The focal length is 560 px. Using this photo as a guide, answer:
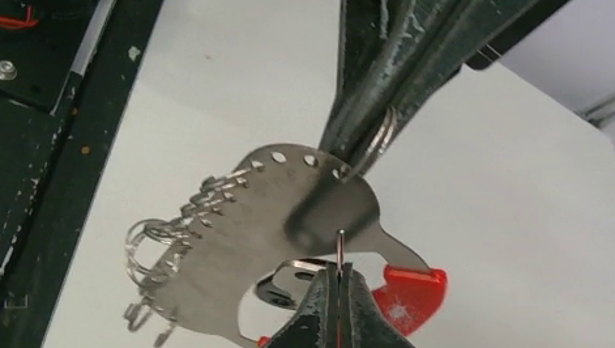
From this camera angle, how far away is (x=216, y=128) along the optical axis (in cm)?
48.9

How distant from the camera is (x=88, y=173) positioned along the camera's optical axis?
1.390ft

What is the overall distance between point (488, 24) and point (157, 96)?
36.6cm

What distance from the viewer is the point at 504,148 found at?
2.316 feet

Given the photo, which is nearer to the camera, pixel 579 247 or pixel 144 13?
pixel 144 13

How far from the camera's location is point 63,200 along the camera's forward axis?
403mm

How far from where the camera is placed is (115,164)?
42.8 cm

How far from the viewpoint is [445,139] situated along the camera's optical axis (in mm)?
649

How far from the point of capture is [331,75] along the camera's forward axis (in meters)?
0.591

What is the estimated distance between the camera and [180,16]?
0.519 meters

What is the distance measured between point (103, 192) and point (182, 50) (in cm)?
15.5

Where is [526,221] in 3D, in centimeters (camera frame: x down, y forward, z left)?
(5.8, 67.0, -26.9)

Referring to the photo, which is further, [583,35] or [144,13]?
[583,35]

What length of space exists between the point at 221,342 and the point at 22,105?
0.714ft

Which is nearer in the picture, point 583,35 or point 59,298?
point 59,298

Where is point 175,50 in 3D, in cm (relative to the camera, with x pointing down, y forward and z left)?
(-10.5, 50.0, 11.2)

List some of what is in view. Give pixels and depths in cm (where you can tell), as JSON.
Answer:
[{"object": "keyring", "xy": [340, 249]}, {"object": "keys", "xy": [242, 237], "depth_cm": 17.0}]

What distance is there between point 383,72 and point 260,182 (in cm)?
4.5
